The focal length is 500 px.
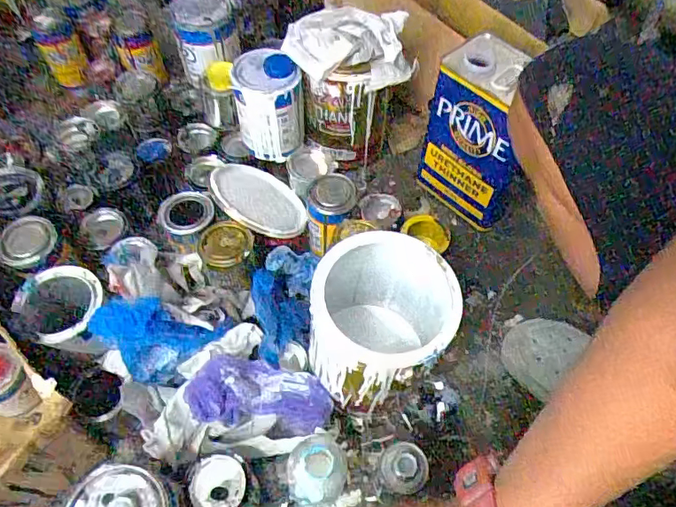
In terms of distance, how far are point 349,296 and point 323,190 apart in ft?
0.527

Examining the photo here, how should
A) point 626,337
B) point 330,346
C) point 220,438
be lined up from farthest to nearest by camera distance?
point 220,438 > point 330,346 > point 626,337

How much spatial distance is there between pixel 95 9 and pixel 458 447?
93.9 centimetres

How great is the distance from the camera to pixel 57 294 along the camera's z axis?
0.636m

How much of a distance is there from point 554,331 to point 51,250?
68.0cm

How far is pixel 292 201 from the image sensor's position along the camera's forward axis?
2.551ft

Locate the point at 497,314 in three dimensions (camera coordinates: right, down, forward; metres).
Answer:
(0.245, 0.093, 0.771)

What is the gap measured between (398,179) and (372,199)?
13.6 centimetres

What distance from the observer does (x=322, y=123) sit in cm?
80.8

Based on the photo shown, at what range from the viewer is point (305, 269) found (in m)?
0.756

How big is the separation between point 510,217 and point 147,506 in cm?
62.0

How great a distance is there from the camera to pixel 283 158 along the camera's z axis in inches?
32.02

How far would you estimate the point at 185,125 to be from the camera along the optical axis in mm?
845

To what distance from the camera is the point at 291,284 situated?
74.0cm

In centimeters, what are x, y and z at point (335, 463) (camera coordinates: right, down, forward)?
(-0.2, 19.2, 46.0)

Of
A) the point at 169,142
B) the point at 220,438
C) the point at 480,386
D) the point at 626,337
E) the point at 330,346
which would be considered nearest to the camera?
the point at 626,337

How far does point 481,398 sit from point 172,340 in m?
0.422

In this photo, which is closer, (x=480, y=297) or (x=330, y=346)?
(x=330, y=346)

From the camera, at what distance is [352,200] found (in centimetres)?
72.0

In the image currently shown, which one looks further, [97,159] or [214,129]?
[214,129]

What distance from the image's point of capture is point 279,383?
0.634 meters

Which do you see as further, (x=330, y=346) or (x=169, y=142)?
(x=169, y=142)

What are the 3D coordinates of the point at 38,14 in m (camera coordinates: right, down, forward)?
(-0.532, -0.424, 0.898)
